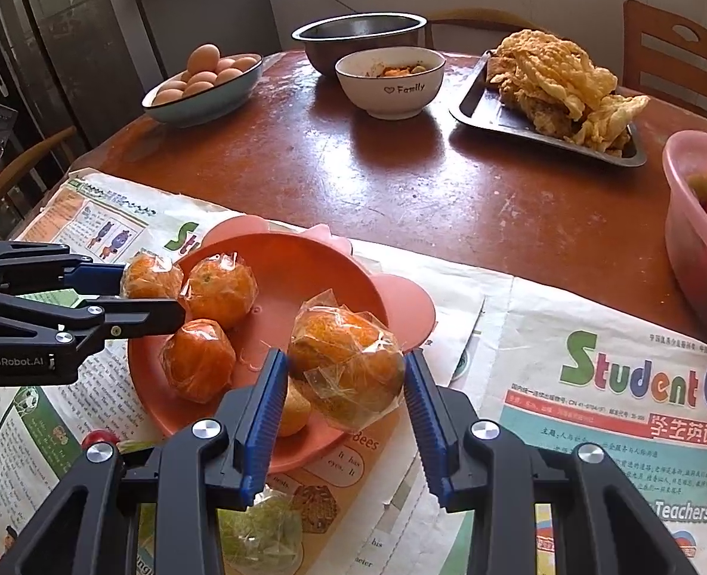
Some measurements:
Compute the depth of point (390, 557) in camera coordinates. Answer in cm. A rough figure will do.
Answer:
13cm or so.
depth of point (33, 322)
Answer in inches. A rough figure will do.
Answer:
Somewhere near 4in.
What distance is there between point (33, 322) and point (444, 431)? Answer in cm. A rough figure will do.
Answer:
~16cm
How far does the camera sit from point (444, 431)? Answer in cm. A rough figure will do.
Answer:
Roughly 8cm.
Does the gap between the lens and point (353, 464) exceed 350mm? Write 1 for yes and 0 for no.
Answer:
0
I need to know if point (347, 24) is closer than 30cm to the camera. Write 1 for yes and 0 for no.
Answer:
0
